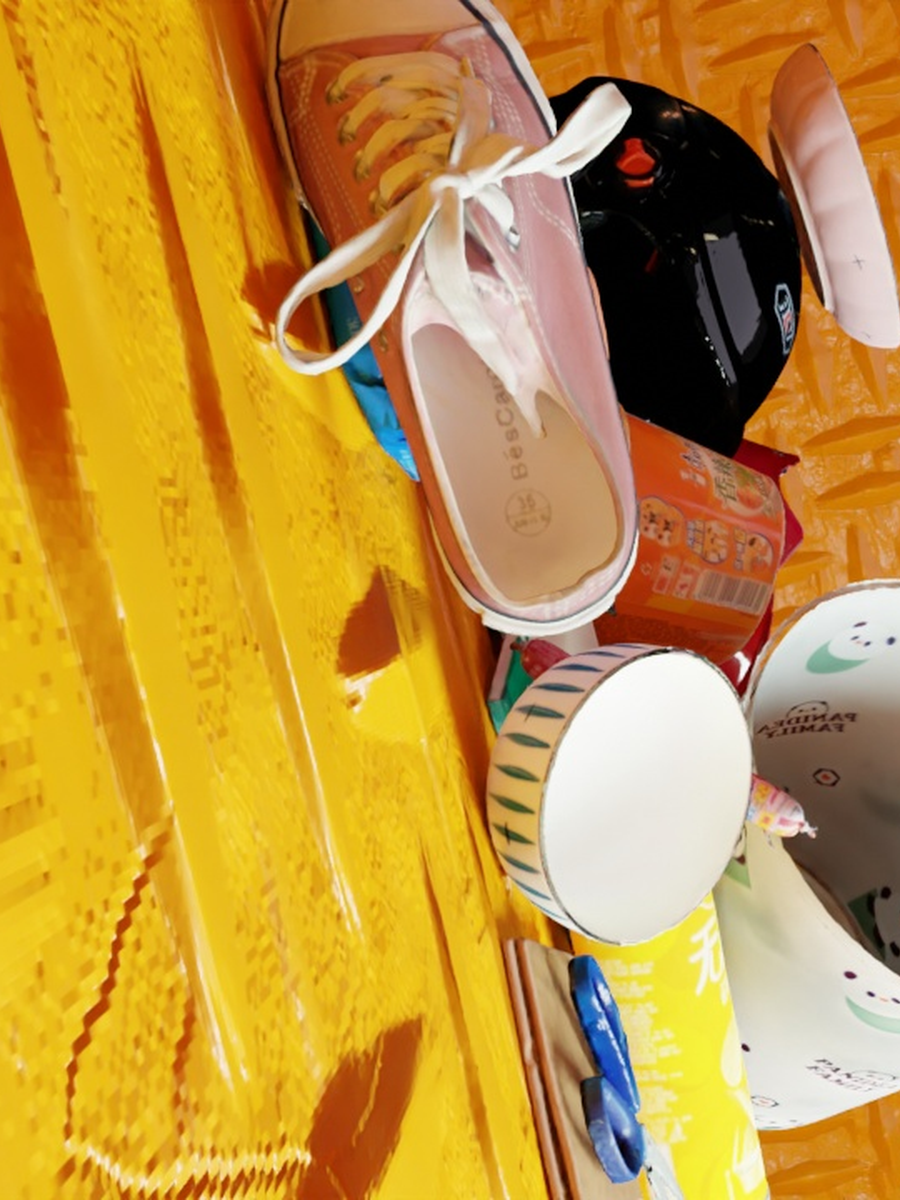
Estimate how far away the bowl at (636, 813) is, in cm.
60.9
